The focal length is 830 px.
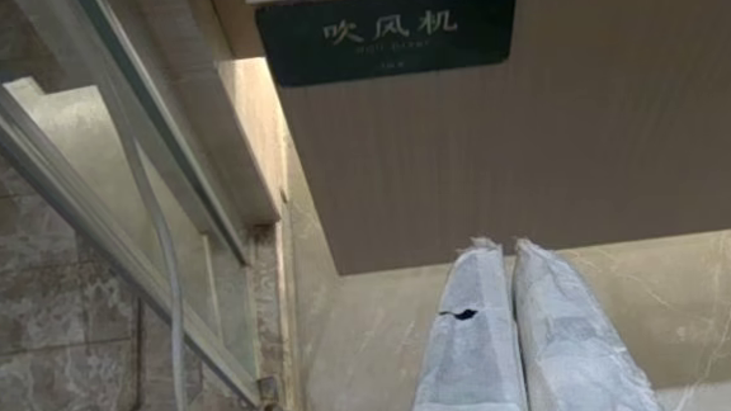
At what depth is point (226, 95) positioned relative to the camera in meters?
0.57

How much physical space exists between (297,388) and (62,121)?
1.273 feet

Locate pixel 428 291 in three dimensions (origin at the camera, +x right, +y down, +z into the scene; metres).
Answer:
(0.056, 0.081, 0.748)

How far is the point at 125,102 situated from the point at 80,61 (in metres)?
0.06

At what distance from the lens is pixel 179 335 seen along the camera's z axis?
450 millimetres

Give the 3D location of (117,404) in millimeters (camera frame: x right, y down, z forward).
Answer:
(-206, 166, 676)

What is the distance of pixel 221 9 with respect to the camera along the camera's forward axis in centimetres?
57.1

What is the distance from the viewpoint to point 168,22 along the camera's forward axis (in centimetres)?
50.4

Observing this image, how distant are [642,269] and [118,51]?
494 mm

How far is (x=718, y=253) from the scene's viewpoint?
738 mm

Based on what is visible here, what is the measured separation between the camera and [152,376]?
27.19 inches

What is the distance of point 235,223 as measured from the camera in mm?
689

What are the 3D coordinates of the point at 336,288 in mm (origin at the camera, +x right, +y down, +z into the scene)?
(-28, 78, 751)

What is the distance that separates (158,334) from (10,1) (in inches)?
16.50

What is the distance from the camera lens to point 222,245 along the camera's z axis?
2.156 ft

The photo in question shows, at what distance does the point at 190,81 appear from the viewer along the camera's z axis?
21.66 inches
